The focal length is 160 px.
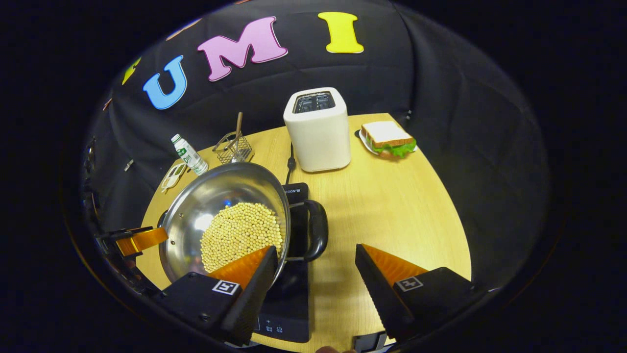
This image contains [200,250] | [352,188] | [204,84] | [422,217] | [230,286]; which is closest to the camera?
[230,286]

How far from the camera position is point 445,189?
26.2 cm

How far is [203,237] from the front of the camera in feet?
0.729

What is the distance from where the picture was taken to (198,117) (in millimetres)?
601

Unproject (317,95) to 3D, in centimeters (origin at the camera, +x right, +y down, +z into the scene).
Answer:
(0.9, -25.5, 35.7)

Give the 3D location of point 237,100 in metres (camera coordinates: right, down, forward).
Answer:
(-0.365, -0.433, 0.586)

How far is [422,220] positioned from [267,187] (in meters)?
0.287

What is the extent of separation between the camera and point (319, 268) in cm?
23.0

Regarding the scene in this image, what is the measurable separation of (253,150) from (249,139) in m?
0.124

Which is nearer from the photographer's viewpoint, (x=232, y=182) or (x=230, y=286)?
(x=230, y=286)

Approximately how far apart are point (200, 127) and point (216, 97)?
230mm

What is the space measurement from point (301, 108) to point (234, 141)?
233 millimetres

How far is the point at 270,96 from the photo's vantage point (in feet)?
1.975

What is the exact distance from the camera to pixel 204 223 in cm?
24.0

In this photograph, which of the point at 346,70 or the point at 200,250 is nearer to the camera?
the point at 200,250

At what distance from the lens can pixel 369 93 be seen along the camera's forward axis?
2.030 ft

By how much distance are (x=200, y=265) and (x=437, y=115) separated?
3.332 ft

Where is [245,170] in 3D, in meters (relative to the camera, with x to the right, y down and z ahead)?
(-0.113, -0.019, 0.240)

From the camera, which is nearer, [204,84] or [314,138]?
[314,138]

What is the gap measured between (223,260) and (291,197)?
0.178m

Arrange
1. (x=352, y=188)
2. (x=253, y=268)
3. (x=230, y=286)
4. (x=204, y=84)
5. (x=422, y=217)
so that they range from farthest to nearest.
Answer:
(x=204, y=84), (x=352, y=188), (x=422, y=217), (x=253, y=268), (x=230, y=286)

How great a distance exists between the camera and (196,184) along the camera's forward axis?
0.244 meters

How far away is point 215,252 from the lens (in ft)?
0.648
